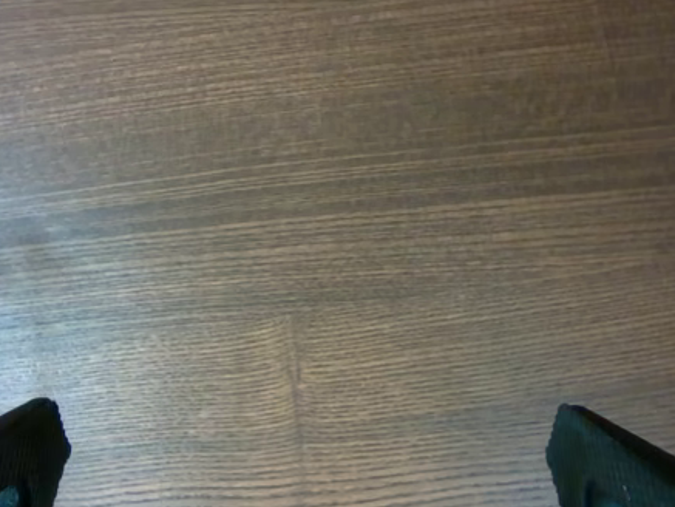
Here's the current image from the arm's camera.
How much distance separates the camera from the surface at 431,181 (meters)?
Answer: Estimated at 0.238 meters.
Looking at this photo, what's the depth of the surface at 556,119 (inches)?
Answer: It's 9.6 inches away.
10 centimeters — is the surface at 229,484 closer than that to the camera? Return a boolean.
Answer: False
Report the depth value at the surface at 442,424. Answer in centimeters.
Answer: I'd estimate 22.1 centimeters.
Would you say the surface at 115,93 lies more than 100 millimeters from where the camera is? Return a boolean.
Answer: True
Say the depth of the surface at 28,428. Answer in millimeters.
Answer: I'd say 81 millimeters.
